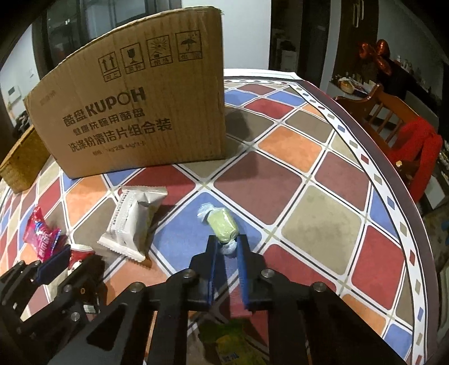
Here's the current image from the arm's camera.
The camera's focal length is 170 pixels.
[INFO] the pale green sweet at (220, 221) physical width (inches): 0.7
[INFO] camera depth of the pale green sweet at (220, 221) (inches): 5.0
